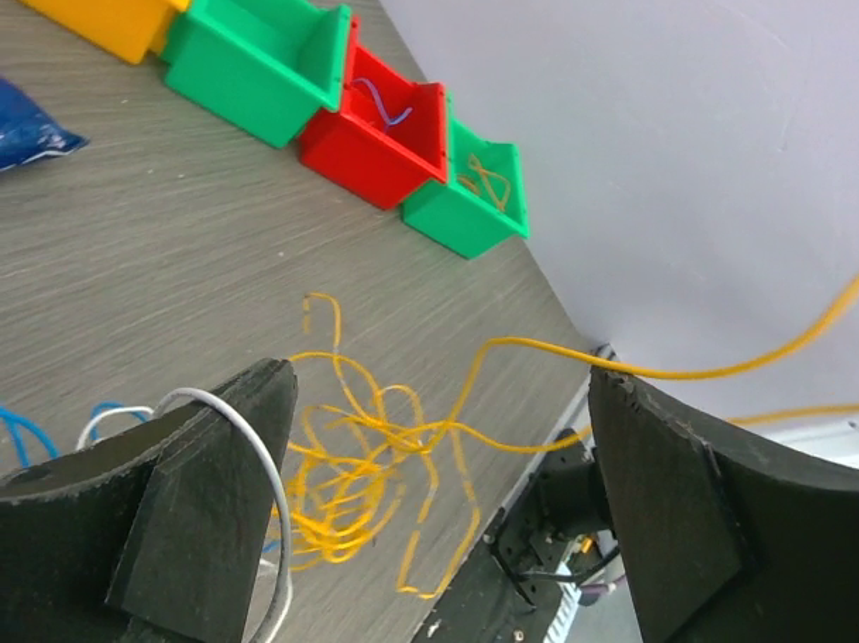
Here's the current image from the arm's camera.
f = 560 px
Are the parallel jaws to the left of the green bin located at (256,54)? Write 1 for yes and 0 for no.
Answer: 0
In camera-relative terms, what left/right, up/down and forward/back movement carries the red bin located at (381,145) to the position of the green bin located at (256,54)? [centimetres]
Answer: 8.2 cm left / 4.6 cm up / 7.4 cm back.
